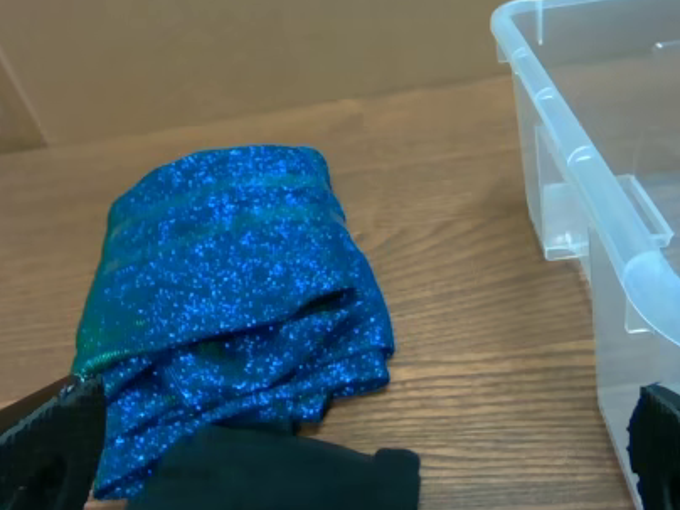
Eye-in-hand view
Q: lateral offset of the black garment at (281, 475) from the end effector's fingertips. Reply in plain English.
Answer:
Looks like 1.3 inches left.
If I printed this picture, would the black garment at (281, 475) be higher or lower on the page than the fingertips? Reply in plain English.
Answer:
In the picture, the black garment at (281, 475) appears lower than the fingertips.
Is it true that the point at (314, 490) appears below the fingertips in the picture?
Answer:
Yes.
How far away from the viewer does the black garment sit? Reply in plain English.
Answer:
I'd say 8.7 inches.
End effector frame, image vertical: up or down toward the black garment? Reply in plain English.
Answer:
Go down to aim at the black garment.
